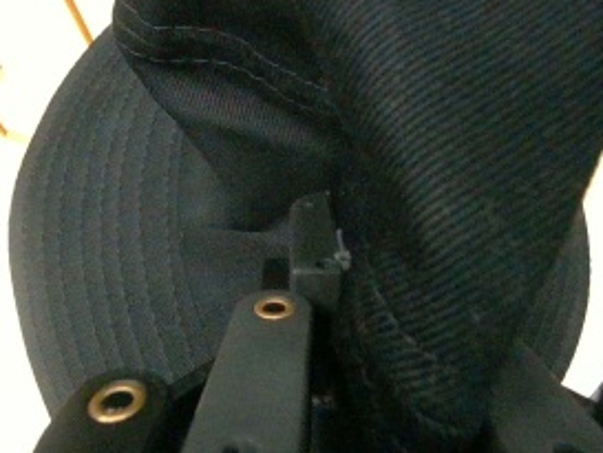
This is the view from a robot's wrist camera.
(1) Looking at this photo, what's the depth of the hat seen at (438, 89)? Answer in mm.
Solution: 52 mm
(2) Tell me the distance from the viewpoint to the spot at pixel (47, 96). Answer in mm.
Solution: 441 mm
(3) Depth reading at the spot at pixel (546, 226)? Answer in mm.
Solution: 53 mm
